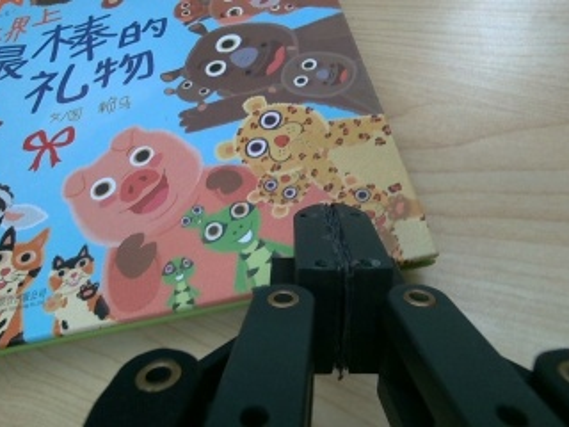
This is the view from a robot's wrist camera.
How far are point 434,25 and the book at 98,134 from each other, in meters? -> 0.163 m
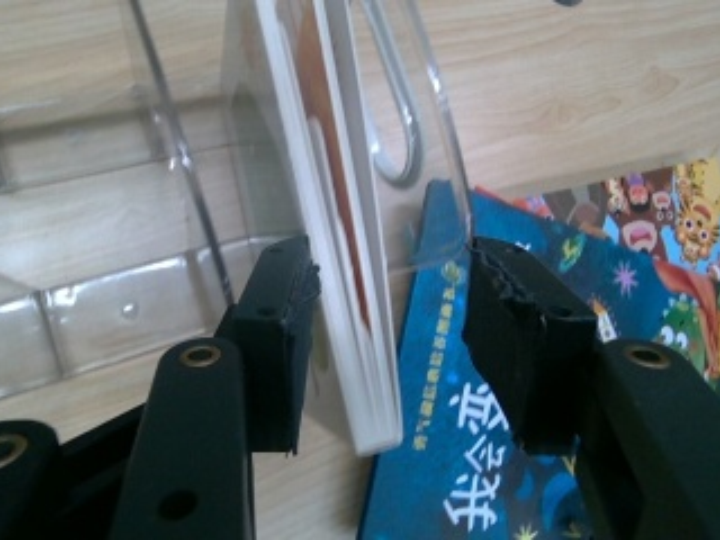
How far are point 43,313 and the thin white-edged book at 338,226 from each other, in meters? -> 0.180 m
